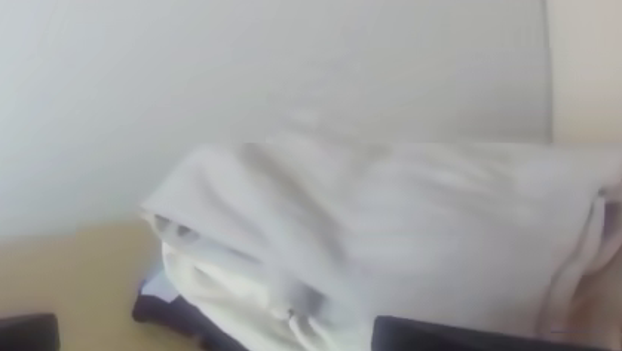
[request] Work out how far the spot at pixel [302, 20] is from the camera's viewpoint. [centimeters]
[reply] Approximately 69.4 centimeters
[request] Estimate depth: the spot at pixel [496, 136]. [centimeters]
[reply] Approximately 80.5 centimeters
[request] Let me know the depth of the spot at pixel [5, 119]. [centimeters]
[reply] Approximately 65.3 centimeters
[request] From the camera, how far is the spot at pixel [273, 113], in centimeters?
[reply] Approximately 72.6 centimeters
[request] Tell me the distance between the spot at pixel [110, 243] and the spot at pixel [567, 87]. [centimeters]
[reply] Approximately 76.4 centimeters
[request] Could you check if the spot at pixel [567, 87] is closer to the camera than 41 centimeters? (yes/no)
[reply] No
